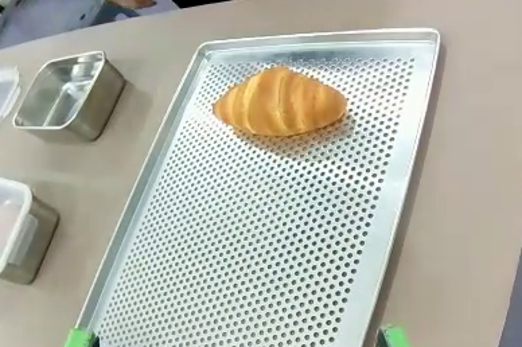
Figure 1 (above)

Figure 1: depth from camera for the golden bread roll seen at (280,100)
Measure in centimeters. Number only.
44.1
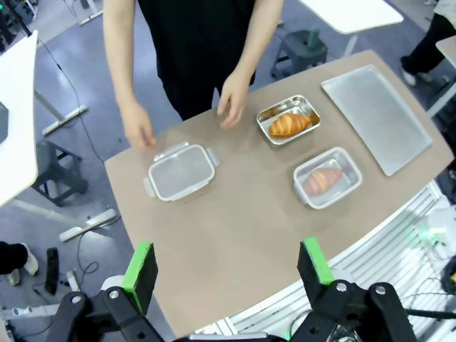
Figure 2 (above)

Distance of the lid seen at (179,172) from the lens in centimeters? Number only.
76.7
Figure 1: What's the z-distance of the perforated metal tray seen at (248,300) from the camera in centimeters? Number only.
42.2
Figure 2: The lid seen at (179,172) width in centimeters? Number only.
21.6
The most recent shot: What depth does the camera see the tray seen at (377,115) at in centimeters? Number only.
82.3
